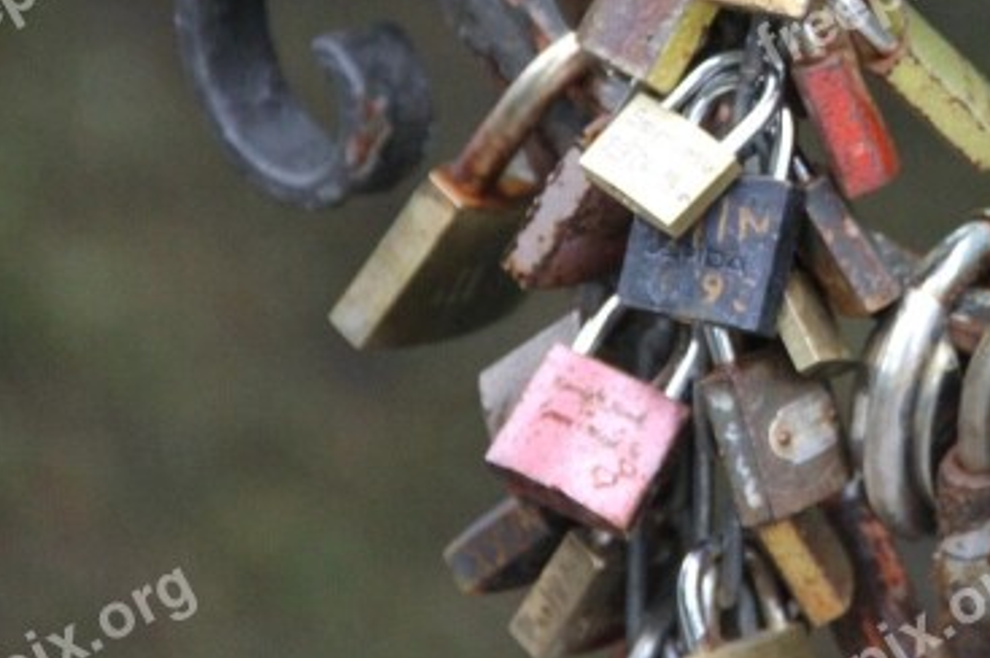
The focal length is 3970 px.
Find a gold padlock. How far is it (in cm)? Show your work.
Position in the image: (457, 227)
Edges: (381, 346), (573, 36)
Size in the image = √((573 − 381)² + (346 − 36)²) = 365 px
Actual size ≈ 8.1 cm
Distance from the camera = focal length × actual size ÷ size in the image = 3970 × 8.1 ÷ 365 = 88.1 cm
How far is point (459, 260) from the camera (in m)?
0.886
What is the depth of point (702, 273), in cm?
78.5
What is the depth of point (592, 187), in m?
0.806
